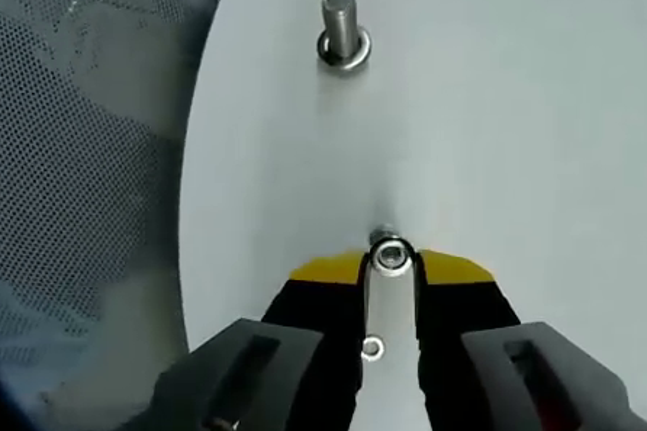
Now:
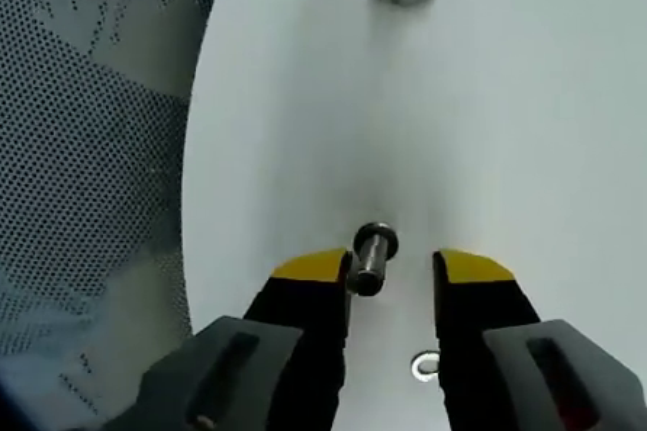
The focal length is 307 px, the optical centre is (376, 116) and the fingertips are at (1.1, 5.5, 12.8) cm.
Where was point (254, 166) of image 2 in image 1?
[242, 200]
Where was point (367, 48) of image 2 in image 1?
[318, 111]
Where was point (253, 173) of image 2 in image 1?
[242, 206]
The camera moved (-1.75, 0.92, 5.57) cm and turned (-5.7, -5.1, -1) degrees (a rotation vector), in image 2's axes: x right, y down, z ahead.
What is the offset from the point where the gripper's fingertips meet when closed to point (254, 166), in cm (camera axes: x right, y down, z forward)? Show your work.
Same point in image 1: (242, 200)
Lens distortion: too large to triangulate
Depth ≈ 14.8 cm
Right of the camera ≈ -6.3 cm
Down from the camera ≈ 2.6 cm
From the fingertips = (right, down, depth) − fingertips = (-6.3, 2.6, 14.8) − (1.1, 5.5, 12.8) = (-7.4, -2.9, 2.0) cm
Between the fingers? no
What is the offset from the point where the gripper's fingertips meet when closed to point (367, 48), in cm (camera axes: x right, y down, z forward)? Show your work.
Same point in image 1: (318, 111)
Lens distortion: small
With the camera's turn undone = (318, 111) rotated by (5.7, 5.1, 1) degrees = (346, 80)
Shift in y = 80 − 48 = 32 px
Pixels from centre = 80 − 116 = -36 px
Depth = (focal length × move down − pixels from centre × move ahead) ÷ shift = (307 × 0.92 − (-36) × 5.57) ÷ 32 = (282.44 − (-200.52)) ÷ 32 = 482.96 ÷ 32 = 15.1 cm
Right of the camera = (x − centre x) × depth ÷ focal length = (367 − 376) × 15.1 ÷ 307 = -0.4 cm
Down from the camera = (y − centre y) × depth ÷ focal length = (48 − 116) × 15.1 ÷ 307 = -3.3 cm
From the fingertips = (right, down, depth) − fingertips = (-0.4, -3.3, 15.1) − (1.1, 5.5, 12.8) = (-1.5, -8.8, 2.3) cm
Between the fingers? no
